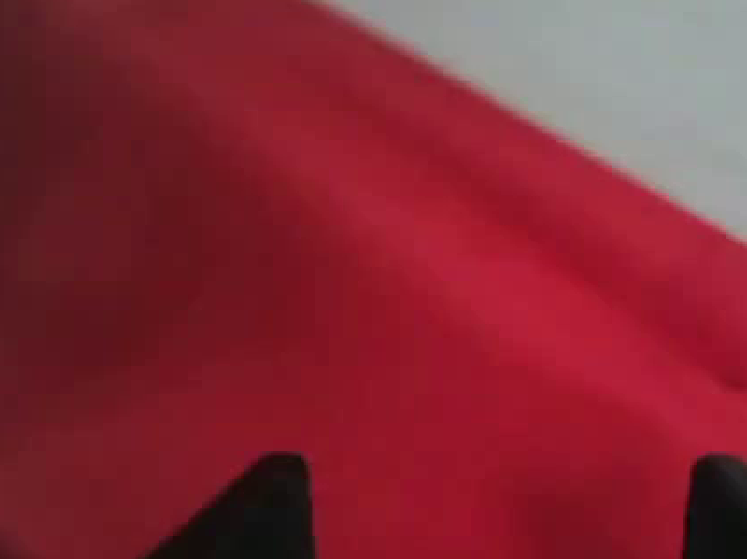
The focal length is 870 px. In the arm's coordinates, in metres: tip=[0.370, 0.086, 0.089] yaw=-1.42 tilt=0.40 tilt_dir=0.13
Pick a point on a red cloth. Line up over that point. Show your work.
Red cloth: pixel (234, 234)
Where the gripper would land: (489, 429)
Gap right in the image ≈ -0.065 m
Gap up in the image ≈ 0.047 m
Image right, in the arm's axes = (cos(yaw), sin(yaw)) = (cos(-1.42), sin(-1.42)) = (0.150, -0.989)
Image up, in the arm's axes = (-sin(yaw), cos(yaw)) = (0.989, 0.150)
Move = gap right · image right + gap up · image up = -0.065 · (0.150, -0.989) + 0.047 · (0.989, 0.150) = (0.037, 0.071) m
Goal = tip + move = (0.370, 0.086) + (0.037, 0.071) = (0.407, 0.157) m
Distance to move = √(0.037² + 0.071²) = 0.080 m
Lined up already (within 0.02 m)? 0.080 ≥ 0.02, so no
